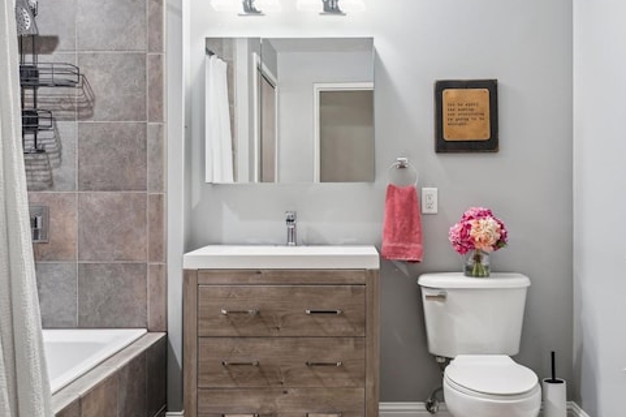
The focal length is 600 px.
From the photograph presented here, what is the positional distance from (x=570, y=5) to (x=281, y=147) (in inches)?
58.9

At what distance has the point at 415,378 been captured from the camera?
2796 mm

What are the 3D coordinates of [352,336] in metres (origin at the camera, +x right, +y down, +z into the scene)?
(0.15, 0.49, 2.30)

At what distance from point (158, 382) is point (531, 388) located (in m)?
1.54

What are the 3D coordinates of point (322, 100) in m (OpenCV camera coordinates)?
(0.04, -0.49, 2.75)

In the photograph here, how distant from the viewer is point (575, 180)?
106 inches

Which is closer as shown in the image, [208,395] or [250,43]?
[208,395]

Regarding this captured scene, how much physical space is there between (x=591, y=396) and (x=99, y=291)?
219 cm

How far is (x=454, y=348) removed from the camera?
251 cm

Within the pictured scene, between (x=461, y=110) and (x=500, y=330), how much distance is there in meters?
1.00

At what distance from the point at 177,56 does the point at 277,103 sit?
49 cm

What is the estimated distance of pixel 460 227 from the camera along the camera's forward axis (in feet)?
8.44

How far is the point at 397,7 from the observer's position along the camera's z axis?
2770 mm

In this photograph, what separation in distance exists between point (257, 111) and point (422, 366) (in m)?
1.41

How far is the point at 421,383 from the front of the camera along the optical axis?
280cm

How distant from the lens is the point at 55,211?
2.75 metres

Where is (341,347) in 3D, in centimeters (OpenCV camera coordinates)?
(11, 53, 231)

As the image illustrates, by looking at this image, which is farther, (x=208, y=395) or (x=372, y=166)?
(x=372, y=166)

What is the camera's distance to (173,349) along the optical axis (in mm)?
2746

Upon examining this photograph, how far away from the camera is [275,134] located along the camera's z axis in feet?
9.09
